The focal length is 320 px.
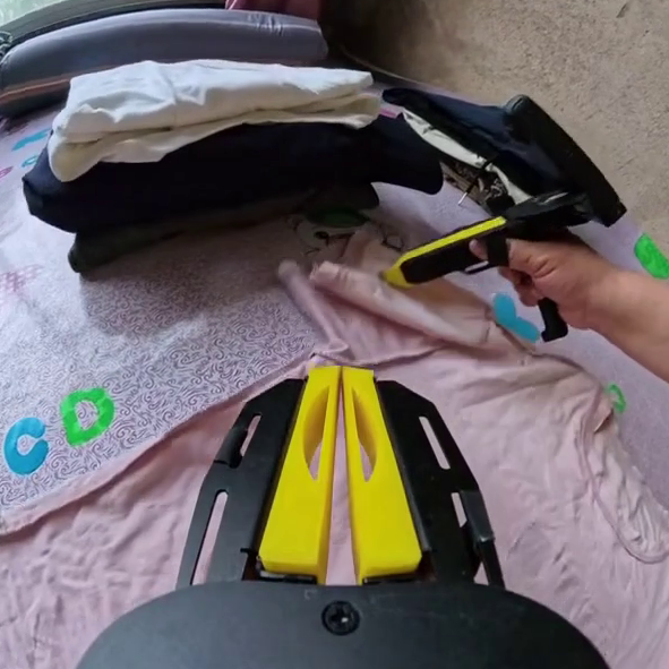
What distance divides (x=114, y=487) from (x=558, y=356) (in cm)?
39.1

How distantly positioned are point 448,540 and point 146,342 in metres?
0.215

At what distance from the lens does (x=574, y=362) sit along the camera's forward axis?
0.910ft

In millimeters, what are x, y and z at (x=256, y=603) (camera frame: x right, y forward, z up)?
(-15, 42, -47)

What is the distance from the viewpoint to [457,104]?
1.429 feet

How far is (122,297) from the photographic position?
217 mm

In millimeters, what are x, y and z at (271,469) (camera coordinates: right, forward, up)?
(-17, 77, -35)

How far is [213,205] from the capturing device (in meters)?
0.241

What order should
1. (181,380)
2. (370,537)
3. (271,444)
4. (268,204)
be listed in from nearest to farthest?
1. (370,537)
2. (271,444)
3. (181,380)
4. (268,204)

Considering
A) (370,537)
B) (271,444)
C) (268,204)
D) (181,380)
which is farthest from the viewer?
(268,204)

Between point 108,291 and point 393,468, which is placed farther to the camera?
point 108,291

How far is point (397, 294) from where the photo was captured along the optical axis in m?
0.267

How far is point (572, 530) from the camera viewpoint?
16.5cm

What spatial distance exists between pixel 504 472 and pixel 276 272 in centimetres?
23.6

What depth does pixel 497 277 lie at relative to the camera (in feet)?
1.113

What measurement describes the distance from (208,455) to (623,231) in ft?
3.041

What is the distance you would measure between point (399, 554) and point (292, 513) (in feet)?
0.086

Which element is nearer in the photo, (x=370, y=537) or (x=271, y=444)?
(x=370, y=537)

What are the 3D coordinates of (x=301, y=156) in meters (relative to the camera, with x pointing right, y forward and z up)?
(-0.029, 0.243, 0.148)

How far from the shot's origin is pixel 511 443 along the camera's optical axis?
0.204 metres

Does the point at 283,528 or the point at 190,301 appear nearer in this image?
the point at 283,528

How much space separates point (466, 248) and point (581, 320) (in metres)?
0.108

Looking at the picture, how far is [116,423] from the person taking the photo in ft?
0.532
